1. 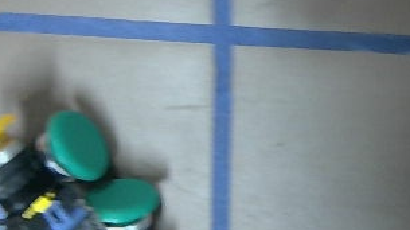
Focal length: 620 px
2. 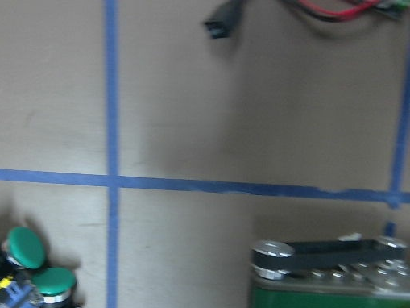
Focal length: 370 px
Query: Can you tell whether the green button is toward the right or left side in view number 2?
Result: left
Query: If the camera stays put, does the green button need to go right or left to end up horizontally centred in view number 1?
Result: right
